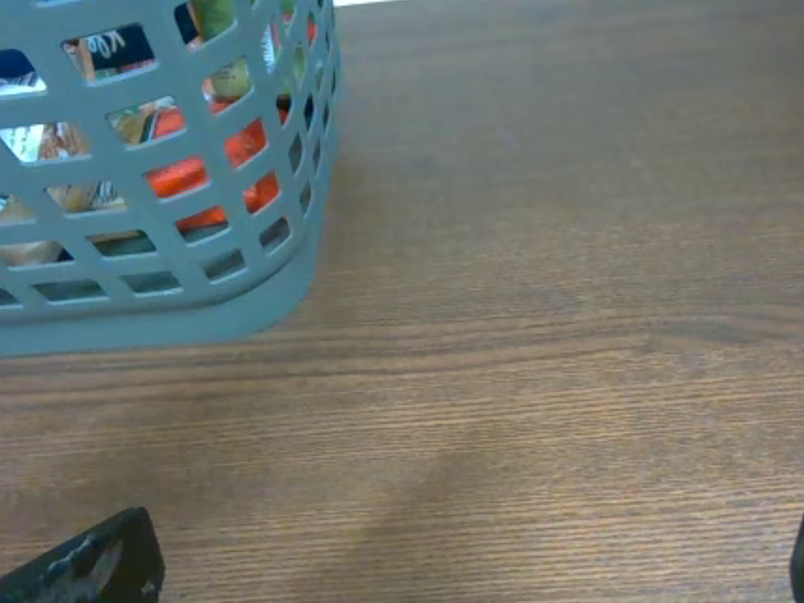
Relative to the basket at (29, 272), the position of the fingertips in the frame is lower.
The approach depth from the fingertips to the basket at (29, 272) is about 15.1 centimeters.
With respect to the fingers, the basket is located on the left.
